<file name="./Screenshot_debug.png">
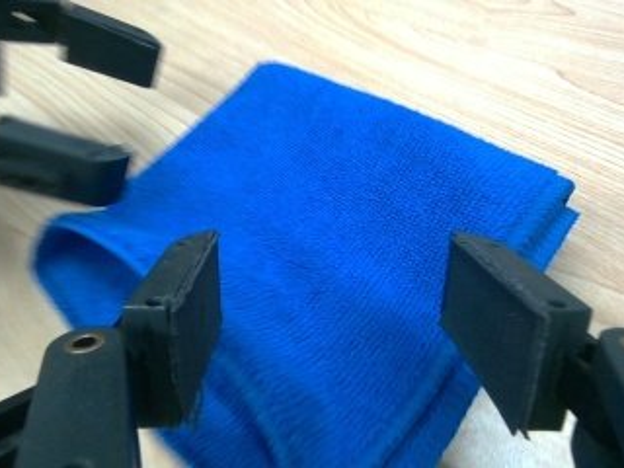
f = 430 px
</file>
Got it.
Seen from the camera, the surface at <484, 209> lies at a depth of thirteen centimetres.
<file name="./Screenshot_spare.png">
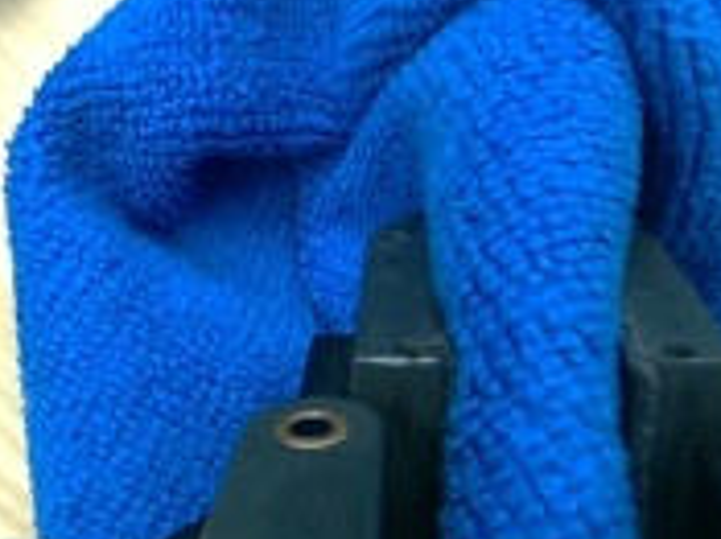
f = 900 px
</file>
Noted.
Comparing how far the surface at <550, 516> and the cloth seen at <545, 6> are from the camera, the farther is the cloth seen at <545, 6>.
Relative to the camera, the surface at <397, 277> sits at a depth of nine centimetres.
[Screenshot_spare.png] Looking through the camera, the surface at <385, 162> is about eleven centimetres away.
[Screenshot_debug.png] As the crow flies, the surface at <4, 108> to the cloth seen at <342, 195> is twenty-five centimetres.
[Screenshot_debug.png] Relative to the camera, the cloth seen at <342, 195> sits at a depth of sixteen centimetres.
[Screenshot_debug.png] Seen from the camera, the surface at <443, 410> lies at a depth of twelve centimetres.
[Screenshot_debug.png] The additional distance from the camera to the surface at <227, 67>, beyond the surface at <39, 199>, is four centimetres.
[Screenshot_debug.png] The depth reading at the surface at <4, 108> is twenty-seven centimetres.
